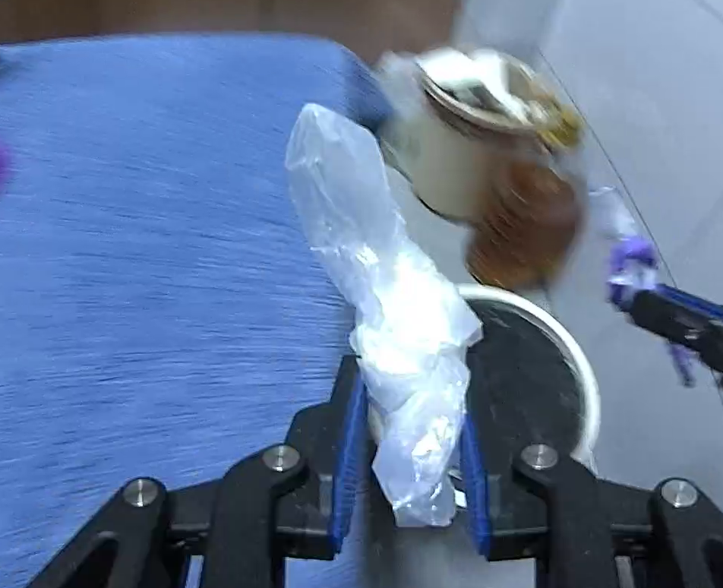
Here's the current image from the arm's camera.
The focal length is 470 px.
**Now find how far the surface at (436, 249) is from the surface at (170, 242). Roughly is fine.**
Approximately 68 cm

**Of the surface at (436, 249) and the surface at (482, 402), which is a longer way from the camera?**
The surface at (436, 249)

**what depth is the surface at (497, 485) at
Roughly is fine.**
Approximately 7 cm

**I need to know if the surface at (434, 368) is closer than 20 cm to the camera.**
Yes

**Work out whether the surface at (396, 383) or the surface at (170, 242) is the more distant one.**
The surface at (170, 242)

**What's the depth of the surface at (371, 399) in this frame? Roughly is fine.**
Approximately 11 cm

